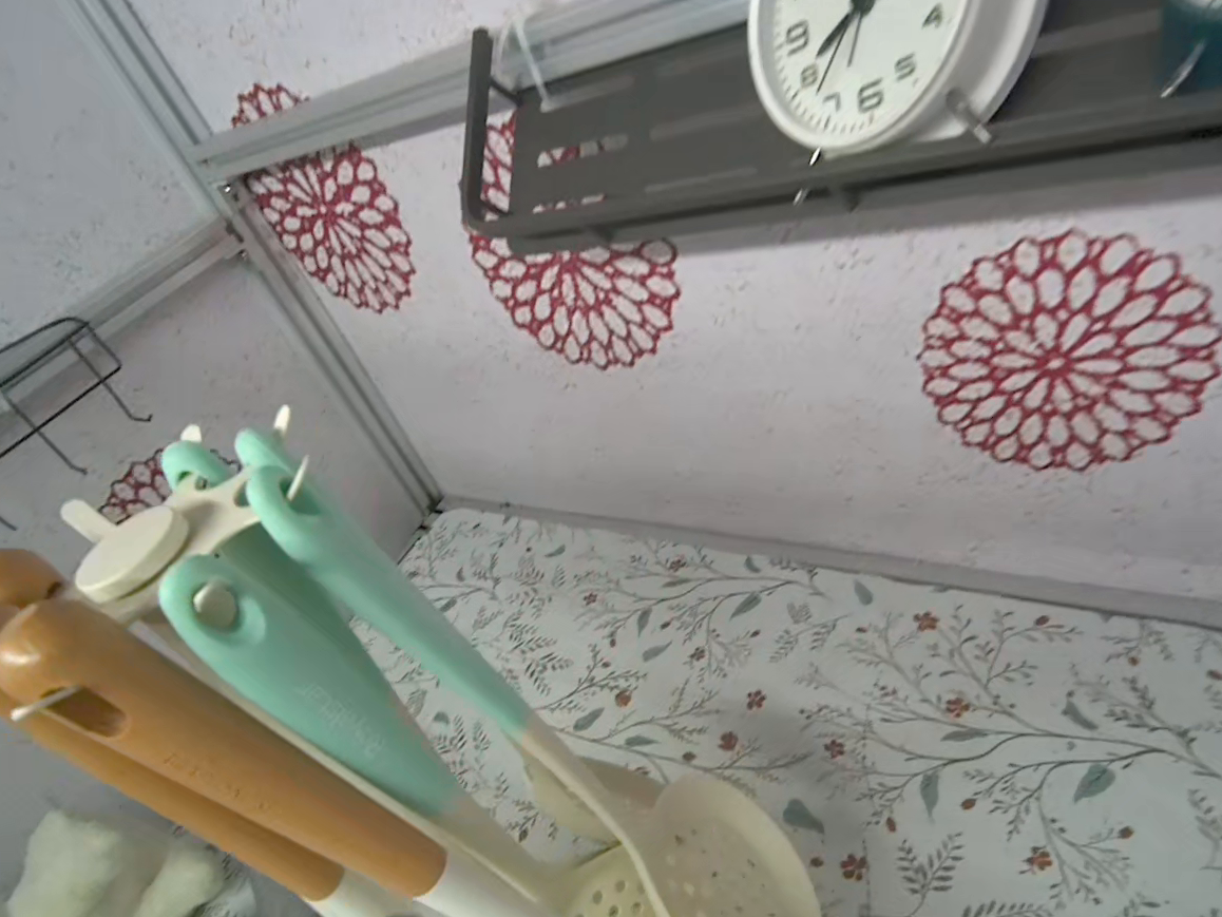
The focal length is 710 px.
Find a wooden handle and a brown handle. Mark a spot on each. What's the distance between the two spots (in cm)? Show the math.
Wooden handle: pixel (137, 702), depth ≈ 15.5 cm
Brown handle: pixel (11, 575), depth ≈ 17.4 cm
Difference in the image plane ≈ 5.2 cm
Depth difference = 17.4 − 15.5 = 1.9 cm
Total distance = √(difference in the image plane² + depth difference²) = √(5.2² + 1.9²) = 5.5 cm
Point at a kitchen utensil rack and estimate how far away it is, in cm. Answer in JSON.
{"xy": [651, 153], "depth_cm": 41.8}
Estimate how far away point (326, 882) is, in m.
0.214
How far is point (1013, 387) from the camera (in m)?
0.496
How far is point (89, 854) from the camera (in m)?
0.559
